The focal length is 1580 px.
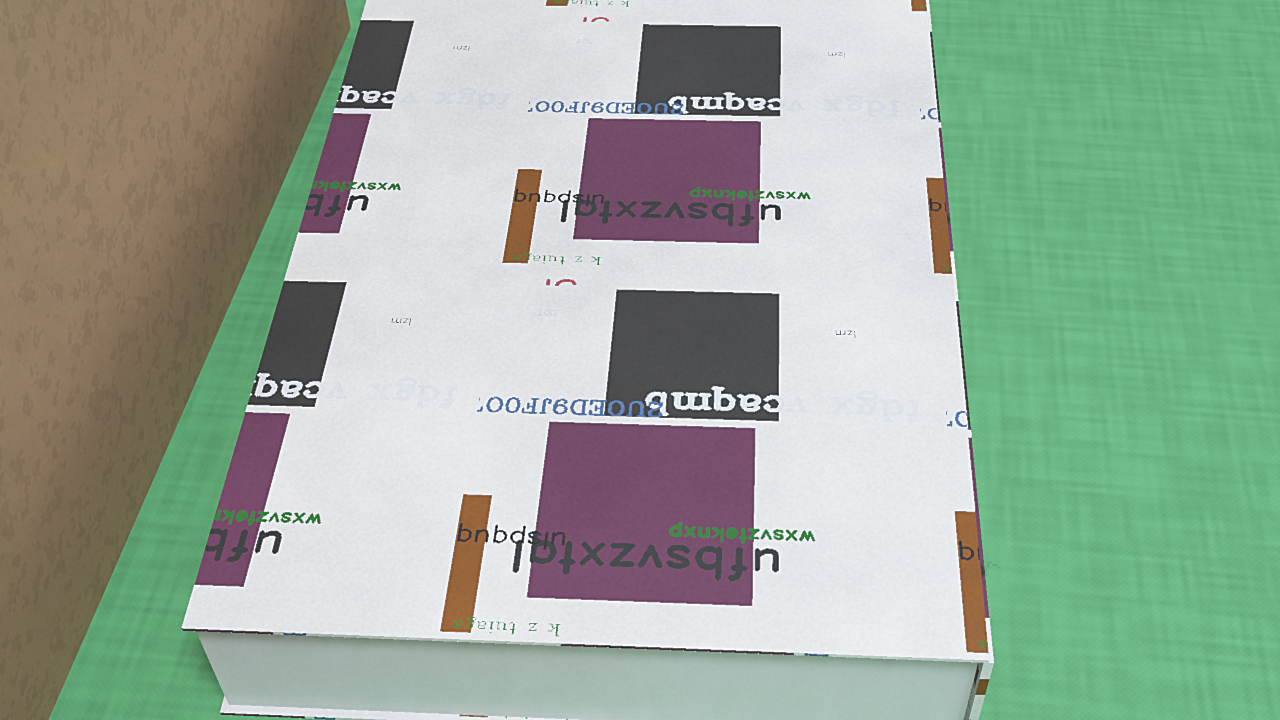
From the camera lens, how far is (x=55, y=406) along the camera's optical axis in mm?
341

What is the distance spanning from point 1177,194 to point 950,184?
6.4 centimetres

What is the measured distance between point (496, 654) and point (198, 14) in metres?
0.182

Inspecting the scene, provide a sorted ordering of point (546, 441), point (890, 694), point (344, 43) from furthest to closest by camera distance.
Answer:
1. point (344, 43)
2. point (546, 441)
3. point (890, 694)

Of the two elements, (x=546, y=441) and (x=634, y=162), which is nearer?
(x=546, y=441)

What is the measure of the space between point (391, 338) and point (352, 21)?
0.182m

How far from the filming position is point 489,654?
1.076 ft

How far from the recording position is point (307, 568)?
13.10 inches

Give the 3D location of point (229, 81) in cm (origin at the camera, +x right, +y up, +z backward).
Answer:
(-10.9, 7.4, -42.0)

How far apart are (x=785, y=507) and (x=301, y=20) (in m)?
0.228

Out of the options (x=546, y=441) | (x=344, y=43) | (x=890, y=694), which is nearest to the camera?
(x=890, y=694)

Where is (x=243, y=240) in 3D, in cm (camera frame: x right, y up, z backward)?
(-11.0, 3.3, -44.0)

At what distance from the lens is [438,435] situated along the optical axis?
1.167ft

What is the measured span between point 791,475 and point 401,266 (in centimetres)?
11.4

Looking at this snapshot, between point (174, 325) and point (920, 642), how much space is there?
0.203m

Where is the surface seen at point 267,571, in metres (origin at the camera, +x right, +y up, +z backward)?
(-0.078, -0.045, -0.333)

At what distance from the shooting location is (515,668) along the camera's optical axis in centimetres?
33.2

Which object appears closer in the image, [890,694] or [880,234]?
[890,694]

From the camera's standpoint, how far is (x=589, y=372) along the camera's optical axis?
0.367 metres

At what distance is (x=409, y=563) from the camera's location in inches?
13.11

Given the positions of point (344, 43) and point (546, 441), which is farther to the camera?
point (344, 43)

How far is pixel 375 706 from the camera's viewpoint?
0.348 m

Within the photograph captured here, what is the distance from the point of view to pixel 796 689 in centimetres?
33.1
